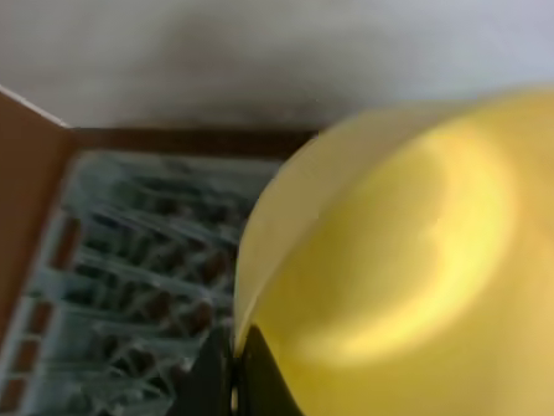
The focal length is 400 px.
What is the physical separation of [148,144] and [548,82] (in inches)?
17.52

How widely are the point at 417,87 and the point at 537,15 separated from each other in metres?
0.095

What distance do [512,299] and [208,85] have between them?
0.322 meters

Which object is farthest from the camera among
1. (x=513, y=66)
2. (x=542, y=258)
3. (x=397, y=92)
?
(x=397, y=92)

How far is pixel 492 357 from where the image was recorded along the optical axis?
0.150m

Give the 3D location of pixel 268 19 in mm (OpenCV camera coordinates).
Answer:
(-7, -133, 282)

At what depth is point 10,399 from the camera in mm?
389

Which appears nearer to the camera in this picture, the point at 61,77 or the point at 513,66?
the point at 513,66

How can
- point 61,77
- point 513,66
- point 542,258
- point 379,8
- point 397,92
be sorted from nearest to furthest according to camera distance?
point 542,258 → point 379,8 → point 513,66 → point 397,92 → point 61,77

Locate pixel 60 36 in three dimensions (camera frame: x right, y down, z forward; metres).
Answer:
(-0.210, -0.166, 0.368)

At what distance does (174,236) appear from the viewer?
443mm

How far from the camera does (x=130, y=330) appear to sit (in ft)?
1.425

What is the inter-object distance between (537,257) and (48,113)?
0.655 metres

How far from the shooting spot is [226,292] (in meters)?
0.402

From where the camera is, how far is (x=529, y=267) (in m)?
0.150

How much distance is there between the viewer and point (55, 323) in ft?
1.382

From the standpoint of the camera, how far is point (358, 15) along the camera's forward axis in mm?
259

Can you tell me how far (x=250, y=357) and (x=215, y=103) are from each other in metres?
0.382

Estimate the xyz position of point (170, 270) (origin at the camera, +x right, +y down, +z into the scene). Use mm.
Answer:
(-118, 68, 435)

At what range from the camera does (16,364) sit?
0.394 meters

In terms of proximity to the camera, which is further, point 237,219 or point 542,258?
point 237,219

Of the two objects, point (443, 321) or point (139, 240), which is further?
point (139, 240)
